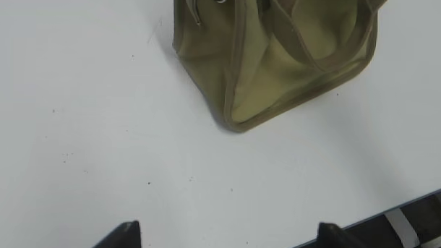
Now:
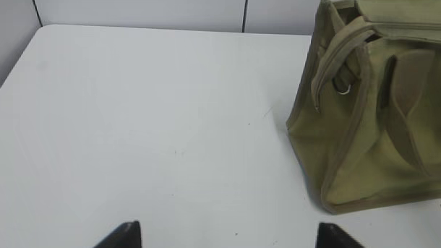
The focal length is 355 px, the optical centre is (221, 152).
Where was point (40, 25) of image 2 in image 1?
out of view
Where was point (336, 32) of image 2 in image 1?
out of view
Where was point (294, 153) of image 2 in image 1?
[190, 78]
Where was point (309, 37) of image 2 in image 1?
out of view
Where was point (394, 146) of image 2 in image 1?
[285, 49]
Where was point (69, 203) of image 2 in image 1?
out of view
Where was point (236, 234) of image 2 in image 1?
[150, 183]
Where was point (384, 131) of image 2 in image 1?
[272, 36]
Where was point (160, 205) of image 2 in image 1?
[54, 178]
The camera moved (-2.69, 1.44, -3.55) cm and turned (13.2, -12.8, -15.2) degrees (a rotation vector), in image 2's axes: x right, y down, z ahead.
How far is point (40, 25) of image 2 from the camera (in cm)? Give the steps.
Same point in image 1: out of view, so can't triangulate
Depth ≈ 68.7 cm
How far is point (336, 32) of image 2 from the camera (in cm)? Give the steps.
Same point in image 1: out of view, so can't triangulate
Depth ≈ 36.6 cm
